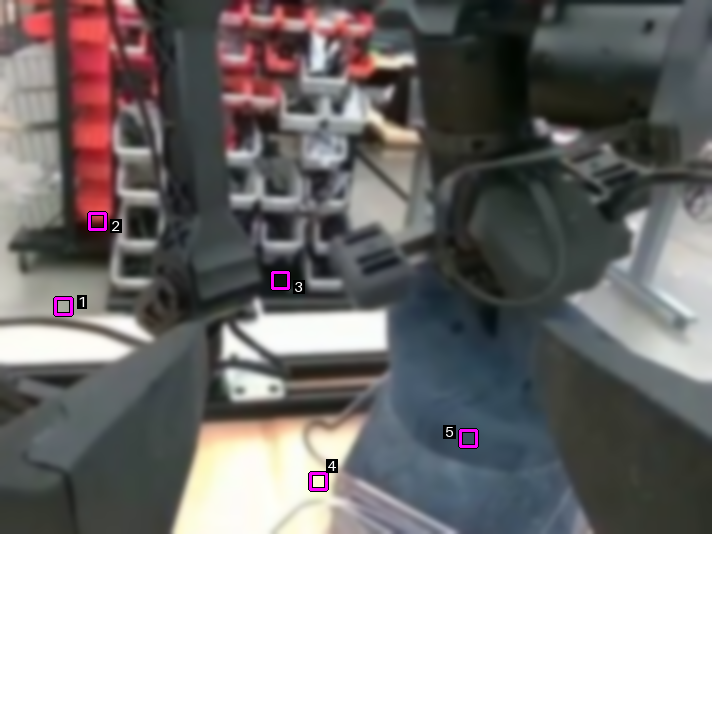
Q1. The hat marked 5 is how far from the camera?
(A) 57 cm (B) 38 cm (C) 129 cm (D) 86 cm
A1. B

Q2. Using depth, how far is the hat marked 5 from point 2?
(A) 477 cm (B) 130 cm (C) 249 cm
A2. C

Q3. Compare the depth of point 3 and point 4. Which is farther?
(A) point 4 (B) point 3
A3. B

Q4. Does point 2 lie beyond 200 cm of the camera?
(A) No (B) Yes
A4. B

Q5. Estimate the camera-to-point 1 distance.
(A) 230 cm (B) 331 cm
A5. A

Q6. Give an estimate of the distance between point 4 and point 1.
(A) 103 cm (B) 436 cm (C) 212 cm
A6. C

